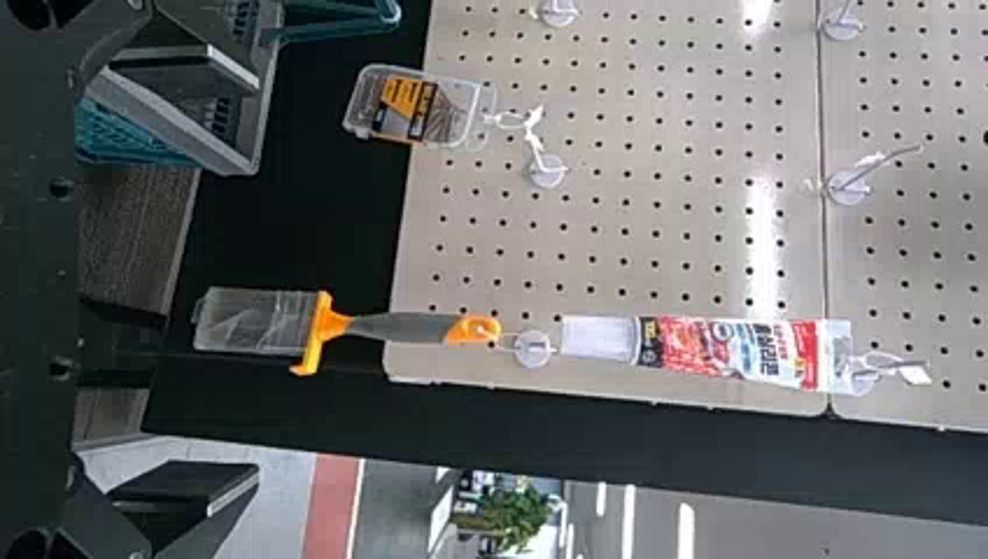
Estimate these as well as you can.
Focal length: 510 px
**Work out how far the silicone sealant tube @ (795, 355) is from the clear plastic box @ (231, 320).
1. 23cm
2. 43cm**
2. 43cm

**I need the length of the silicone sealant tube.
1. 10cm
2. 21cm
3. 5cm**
2. 21cm

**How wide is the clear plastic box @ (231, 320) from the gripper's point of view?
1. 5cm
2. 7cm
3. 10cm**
1. 5cm

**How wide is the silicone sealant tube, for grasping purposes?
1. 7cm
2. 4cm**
2. 4cm

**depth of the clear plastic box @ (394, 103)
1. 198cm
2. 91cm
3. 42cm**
3. 42cm

